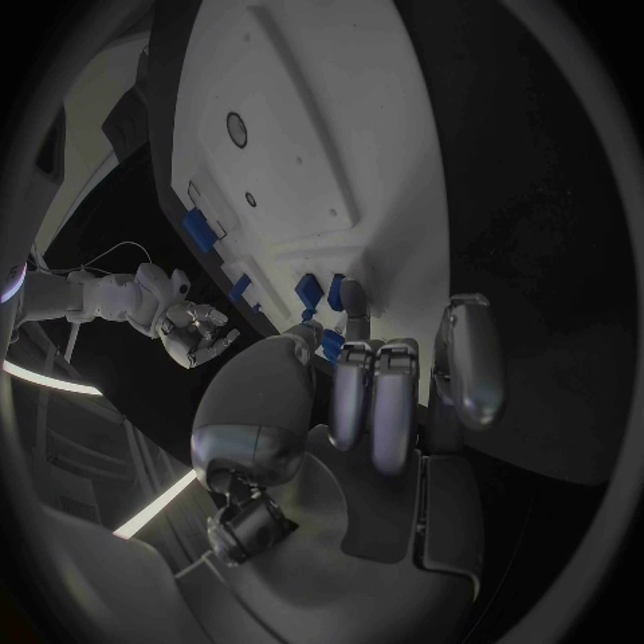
the surface at column 366, row 173 camera range - 8 centimetres
Distance (the surface at column 409, row 193, the surface at column 362, row 142) - 3 centimetres
measured depth of the surface at column 318, row 136 - 7 centimetres
